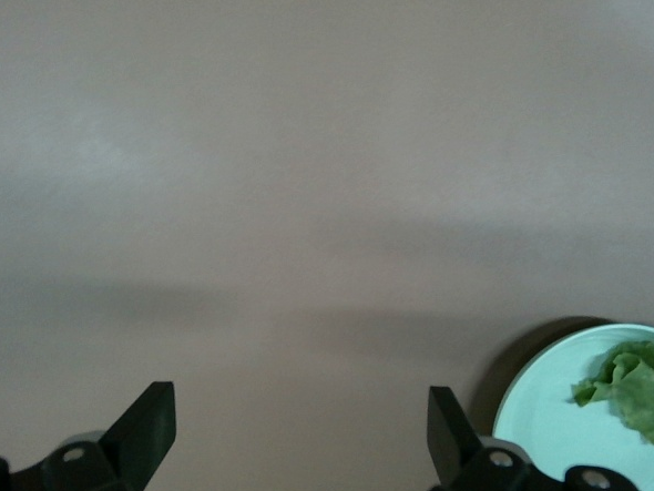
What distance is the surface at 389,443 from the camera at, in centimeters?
about 35.2 cm
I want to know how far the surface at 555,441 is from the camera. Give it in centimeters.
about 35.8 cm
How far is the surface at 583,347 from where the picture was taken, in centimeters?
about 34.5 cm
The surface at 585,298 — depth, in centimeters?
about 35.3 cm
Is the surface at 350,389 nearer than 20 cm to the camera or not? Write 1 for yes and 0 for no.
0
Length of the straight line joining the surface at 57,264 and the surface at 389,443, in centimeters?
about 29.4 cm
